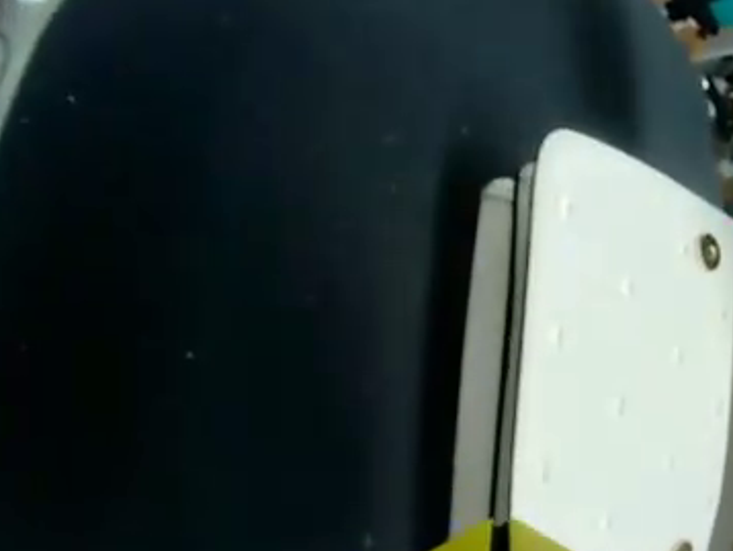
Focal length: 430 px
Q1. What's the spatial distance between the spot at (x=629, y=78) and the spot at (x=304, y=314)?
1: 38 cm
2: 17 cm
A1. 1

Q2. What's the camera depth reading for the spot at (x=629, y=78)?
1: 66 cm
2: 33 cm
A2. 2

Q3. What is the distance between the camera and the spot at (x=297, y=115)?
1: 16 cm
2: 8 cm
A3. 1

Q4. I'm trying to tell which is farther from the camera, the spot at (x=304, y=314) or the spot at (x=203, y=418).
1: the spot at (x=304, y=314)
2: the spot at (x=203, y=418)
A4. 1

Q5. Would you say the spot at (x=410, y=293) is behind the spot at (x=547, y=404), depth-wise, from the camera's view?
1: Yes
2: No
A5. 1

